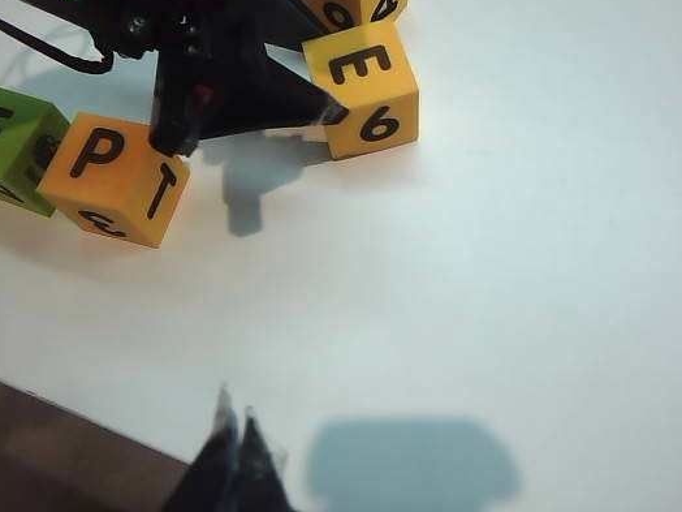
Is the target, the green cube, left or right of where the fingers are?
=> Left
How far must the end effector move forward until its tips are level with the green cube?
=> Around 22.4cm
